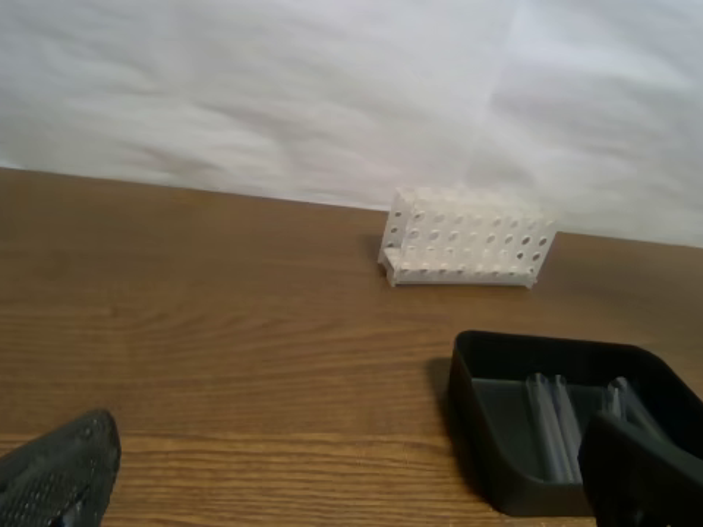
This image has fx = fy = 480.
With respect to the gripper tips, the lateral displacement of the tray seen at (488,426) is 3.2 in right.
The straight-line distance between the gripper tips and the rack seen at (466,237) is 16.6 in.
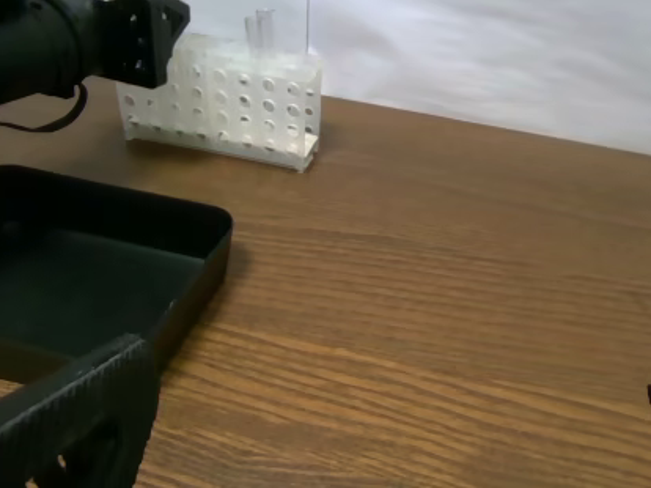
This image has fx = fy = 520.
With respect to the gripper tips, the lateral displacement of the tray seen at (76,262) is 9.0 in left.
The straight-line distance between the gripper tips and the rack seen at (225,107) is 16.6 in.
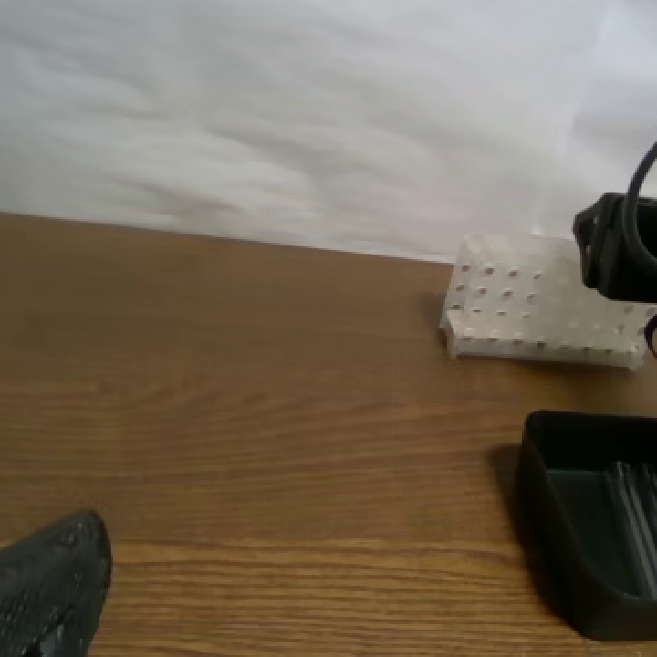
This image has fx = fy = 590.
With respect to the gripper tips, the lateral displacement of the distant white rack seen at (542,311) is 4.0 in right.
